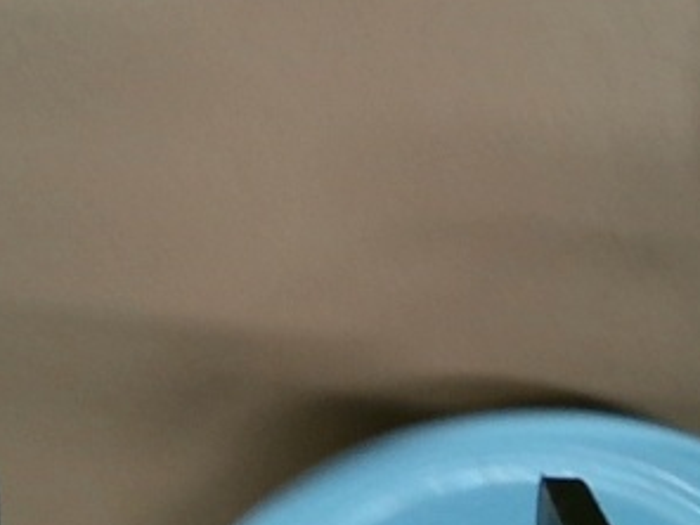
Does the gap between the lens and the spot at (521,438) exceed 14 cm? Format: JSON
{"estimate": true}
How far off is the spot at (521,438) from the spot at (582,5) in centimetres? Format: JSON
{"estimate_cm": 10.2}
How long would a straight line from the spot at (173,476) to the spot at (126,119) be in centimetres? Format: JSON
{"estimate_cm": 9.0}
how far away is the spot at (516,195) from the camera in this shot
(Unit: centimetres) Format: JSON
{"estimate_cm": 21.7}
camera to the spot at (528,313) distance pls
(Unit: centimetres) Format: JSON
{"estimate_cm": 22.4}
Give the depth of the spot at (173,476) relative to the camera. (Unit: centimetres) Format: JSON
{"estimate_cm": 23.5}
